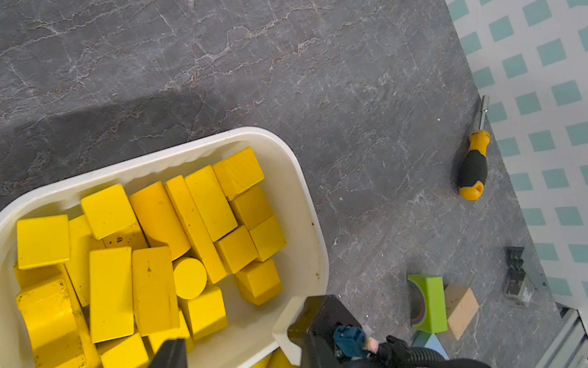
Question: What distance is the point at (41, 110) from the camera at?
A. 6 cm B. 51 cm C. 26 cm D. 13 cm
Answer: C

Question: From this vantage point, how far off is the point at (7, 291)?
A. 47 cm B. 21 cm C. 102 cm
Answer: B

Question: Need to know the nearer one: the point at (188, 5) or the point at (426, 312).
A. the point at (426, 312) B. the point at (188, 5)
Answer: B

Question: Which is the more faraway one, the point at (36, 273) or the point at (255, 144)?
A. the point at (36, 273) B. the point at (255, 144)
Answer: B

